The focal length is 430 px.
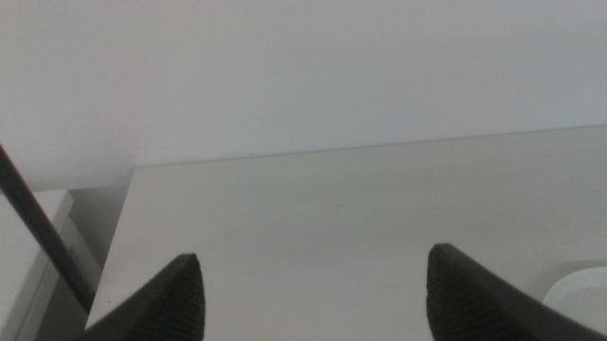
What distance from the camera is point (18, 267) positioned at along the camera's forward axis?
1.649 ft

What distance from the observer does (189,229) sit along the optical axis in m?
0.544

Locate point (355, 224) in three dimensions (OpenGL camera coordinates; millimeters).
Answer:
(58, -64, -532)

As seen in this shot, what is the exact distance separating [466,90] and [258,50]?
0.953 ft

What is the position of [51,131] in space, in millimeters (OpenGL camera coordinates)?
(-356, 58, -598)

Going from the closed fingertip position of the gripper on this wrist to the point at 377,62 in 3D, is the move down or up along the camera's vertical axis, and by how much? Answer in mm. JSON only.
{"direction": "up", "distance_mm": 173}

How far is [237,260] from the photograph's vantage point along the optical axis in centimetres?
50.4

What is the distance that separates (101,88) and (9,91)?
119 mm

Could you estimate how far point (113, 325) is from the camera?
3.18 inches

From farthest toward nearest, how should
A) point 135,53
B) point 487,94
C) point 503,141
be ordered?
point 503,141, point 487,94, point 135,53

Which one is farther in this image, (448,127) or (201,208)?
(448,127)

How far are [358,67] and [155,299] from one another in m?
0.517

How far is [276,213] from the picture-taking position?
556 millimetres

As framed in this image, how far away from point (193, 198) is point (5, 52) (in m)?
0.291

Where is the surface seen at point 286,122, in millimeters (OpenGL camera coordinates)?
(-30, 72, -612)

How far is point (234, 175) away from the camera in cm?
62.1

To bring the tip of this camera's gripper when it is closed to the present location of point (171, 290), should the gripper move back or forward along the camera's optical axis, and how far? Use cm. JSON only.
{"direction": "back", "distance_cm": 2.3}

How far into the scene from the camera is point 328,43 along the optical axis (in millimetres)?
547

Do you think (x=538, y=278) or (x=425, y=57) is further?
(x=425, y=57)

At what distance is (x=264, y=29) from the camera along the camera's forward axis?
53.2 cm

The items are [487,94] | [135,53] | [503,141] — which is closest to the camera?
[135,53]

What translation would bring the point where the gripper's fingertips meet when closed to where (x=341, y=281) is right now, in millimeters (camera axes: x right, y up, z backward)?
(33, -91, -351)

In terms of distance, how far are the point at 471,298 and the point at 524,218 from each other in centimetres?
49.6

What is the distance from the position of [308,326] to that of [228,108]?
312 mm

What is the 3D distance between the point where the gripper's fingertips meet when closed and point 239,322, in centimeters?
35.6

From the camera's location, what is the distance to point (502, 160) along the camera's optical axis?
613 millimetres

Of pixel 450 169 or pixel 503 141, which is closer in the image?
pixel 450 169
